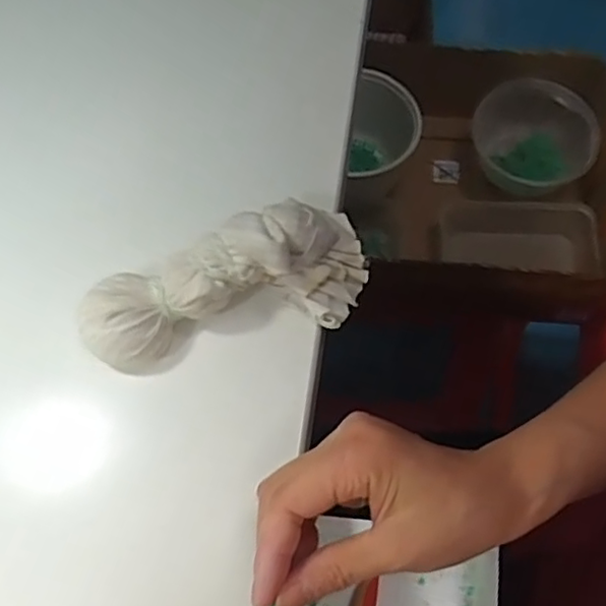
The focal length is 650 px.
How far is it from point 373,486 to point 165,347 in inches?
6.59

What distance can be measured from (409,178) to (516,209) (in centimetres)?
12.1

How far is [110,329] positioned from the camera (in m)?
0.355

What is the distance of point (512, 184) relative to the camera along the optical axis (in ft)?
2.360

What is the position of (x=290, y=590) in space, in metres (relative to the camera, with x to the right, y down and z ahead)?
(-0.005, 0.118, 0.253)

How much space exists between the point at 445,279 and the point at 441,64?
279 mm

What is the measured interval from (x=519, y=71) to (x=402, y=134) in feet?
0.470

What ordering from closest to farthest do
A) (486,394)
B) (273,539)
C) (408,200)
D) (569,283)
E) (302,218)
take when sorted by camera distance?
(273,539), (302,218), (569,283), (408,200), (486,394)

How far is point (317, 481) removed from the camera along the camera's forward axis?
0.252 meters

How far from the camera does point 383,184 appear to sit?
691mm

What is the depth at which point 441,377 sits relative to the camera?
962 mm

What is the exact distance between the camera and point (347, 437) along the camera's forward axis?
0.258 m

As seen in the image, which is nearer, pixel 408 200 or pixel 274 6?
pixel 274 6

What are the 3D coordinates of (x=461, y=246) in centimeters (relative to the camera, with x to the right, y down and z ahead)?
(18.0, -6.2, 73.2)

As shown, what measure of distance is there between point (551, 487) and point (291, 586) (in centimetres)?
12.1

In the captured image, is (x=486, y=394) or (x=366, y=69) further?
(x=486, y=394)

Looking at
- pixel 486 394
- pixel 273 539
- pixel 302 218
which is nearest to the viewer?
pixel 273 539

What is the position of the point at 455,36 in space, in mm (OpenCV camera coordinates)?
(529, -901, 2322)

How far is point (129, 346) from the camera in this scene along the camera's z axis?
1.184ft

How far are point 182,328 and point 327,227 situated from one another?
10.2 cm

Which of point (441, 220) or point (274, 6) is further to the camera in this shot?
point (441, 220)

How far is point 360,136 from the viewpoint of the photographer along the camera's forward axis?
774 millimetres

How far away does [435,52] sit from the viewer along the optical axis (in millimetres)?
735
